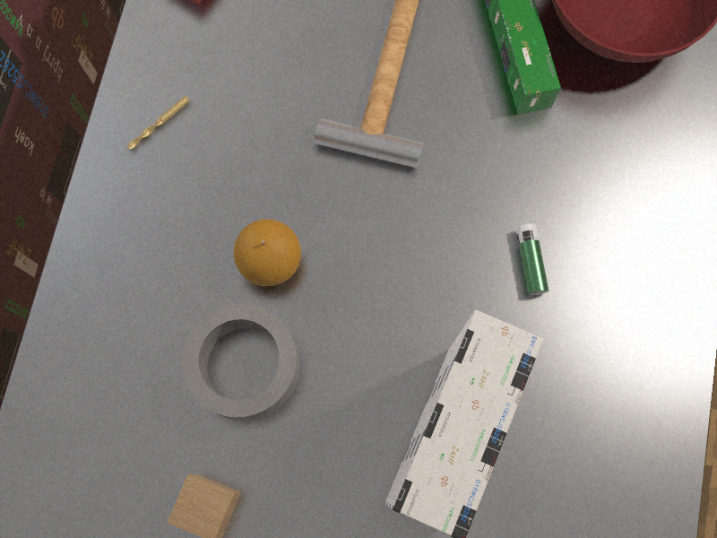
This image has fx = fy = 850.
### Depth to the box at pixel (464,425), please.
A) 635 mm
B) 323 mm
A

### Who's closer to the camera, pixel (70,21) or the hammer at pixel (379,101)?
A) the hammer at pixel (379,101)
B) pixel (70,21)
A

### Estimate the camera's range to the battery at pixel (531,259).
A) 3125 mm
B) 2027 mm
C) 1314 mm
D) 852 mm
D

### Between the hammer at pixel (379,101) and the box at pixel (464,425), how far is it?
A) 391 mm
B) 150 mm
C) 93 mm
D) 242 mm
A

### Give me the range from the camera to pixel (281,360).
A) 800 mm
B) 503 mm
A

